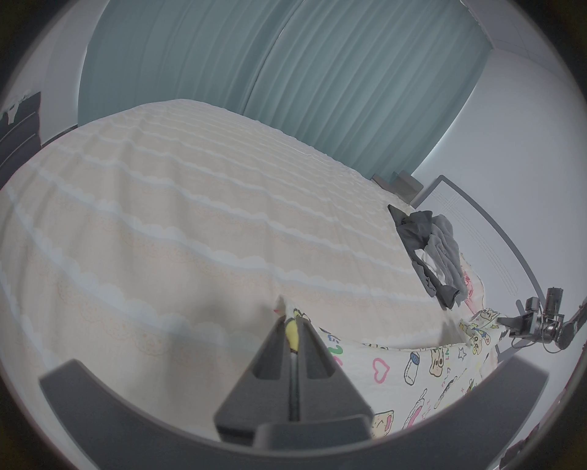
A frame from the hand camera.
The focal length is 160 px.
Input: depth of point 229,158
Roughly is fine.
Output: 30 centimetres
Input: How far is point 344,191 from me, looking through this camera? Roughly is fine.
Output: 51 centimetres
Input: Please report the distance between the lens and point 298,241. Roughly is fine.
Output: 22 centimetres
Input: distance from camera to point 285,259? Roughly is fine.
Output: 19 centimetres
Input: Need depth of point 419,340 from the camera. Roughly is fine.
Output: 20 centimetres
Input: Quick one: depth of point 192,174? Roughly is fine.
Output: 21 centimetres
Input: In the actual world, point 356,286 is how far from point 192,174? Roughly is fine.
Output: 30 centimetres
